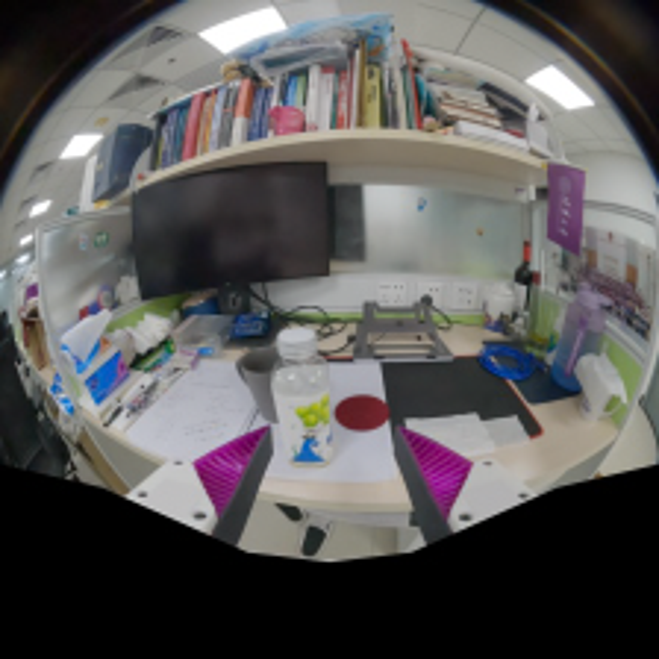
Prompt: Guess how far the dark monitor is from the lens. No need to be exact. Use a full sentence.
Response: The dark monitor lies at roughly 587 mm from the camera.

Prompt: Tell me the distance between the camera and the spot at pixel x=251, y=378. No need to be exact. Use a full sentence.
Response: The camera sees the spot at pixel x=251, y=378 at a depth of 334 mm.

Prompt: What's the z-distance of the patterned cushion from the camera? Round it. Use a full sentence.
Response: I'd need a view that shows the patterned cushion, and this one doesn't.

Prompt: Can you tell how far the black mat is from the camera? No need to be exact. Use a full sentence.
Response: Along the camera's viewing axis, the black mat is 447 mm out.

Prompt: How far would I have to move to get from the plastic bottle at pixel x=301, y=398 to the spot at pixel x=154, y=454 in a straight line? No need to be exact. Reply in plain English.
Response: Straight-line distance, the plastic bottle at pixel x=301, y=398 to the spot at pixel x=154, y=454: 284 mm.

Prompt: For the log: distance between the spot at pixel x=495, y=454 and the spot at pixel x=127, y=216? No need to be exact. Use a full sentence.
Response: Between the spot at pixel x=495, y=454 and the spot at pixel x=127, y=216, the distance is 982 mm.

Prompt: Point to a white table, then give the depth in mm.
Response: x=354, y=489, 266 mm

